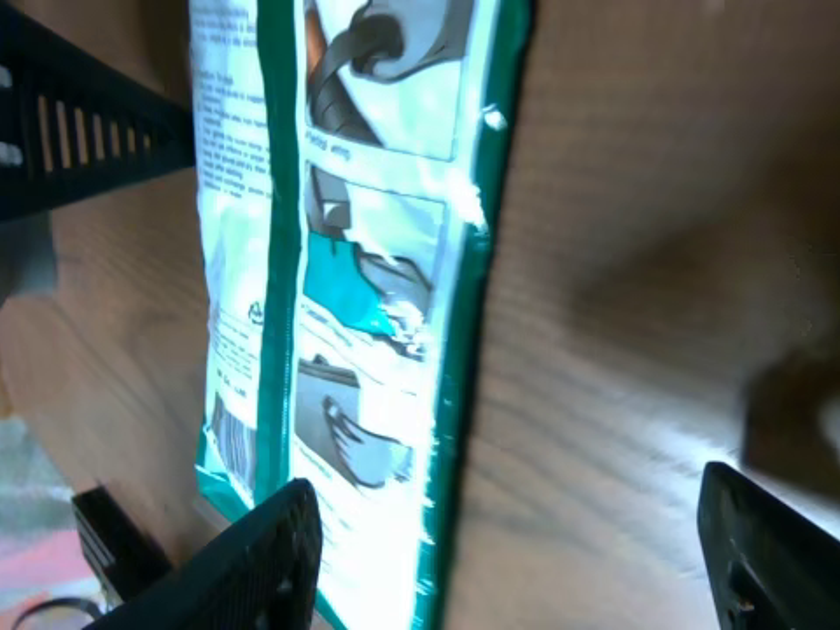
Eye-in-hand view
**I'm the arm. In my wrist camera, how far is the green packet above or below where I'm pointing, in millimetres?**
Up 63 millimeters.

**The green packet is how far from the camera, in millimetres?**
141 millimeters.

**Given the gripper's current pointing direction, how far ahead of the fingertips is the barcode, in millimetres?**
106 millimeters.

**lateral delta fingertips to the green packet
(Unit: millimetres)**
Left 35 millimeters.

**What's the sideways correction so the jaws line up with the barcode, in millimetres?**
Left 101 millimeters.

